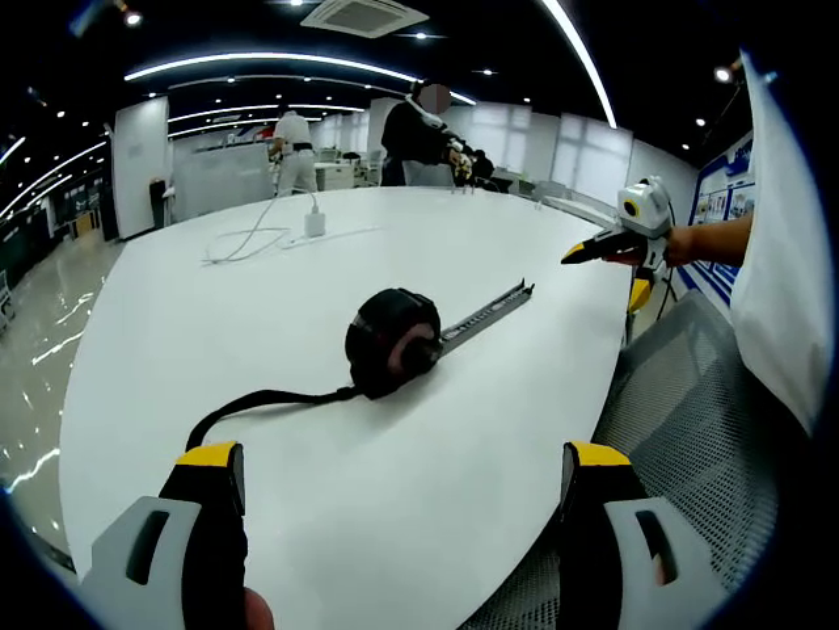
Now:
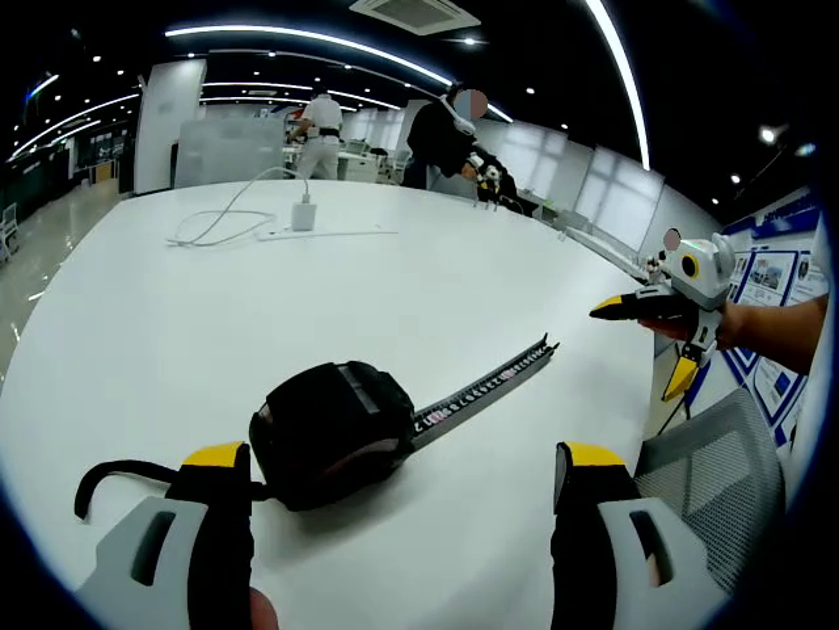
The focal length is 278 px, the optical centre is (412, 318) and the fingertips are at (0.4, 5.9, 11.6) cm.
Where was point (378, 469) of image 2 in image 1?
[424, 357]
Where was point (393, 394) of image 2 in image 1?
[426, 301]
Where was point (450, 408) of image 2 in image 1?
[459, 329]
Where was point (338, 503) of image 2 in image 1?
[400, 392]
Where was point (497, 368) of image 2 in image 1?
[489, 304]
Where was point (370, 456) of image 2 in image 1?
[419, 340]
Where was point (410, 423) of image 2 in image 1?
[439, 324]
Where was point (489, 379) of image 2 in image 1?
[484, 311]
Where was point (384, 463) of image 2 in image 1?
[427, 352]
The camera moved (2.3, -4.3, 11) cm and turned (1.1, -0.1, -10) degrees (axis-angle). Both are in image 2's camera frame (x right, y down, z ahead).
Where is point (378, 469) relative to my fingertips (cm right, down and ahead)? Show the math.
Same point in image 1: (424, 357)
Lens distortion: too large to triangulate
Depth ≈ 13.6 cm
Right of the camera ≈ -1.9 cm
Down from the camera ≈ 8.3 cm
From the fingertips = (right, down, depth) - fingertips = (-1.9, 8.3, 13.6) - (0.4, 5.9, 11.6) = (-2.3, 2.4, 2.0) cm
Between the fingers? no
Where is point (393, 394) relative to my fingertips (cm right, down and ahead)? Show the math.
Same point in image 1: (426, 301)
Lens distortion: small
With the camera's turn undone = (426, 301) rotated by (-1.1, 0.1, 10) degrees = (429, 309)
Parallax in y = 309 - 394 = -85 px
Pixels from centre = 309 - 318 = -9 px
Depth = (focal length * move down - pixels from centre * move ahead) / parallax = (278 * (-4.3) - (-9) * 11) / (-85) = (-1195.4 - (-99)) / (-85) = -1096.4 / (-85) = 12.9 cm
Right of the camera = (x - centre x) * depth / focal length = (393 - 412) * 12.9 / 278 = -0.9 cm
Down from the camera = (y - centre y) * depth / focal length = (394 - 318) * 12.9 / 278 = 3.5 cm
From the fingertips = (right, down, depth) - fingertips = (-0.9, 3.5, 12.9) - (0.4, 5.9, 11.6) = (-1.3, -2.4, 1.3) cm
Between the fingers? no
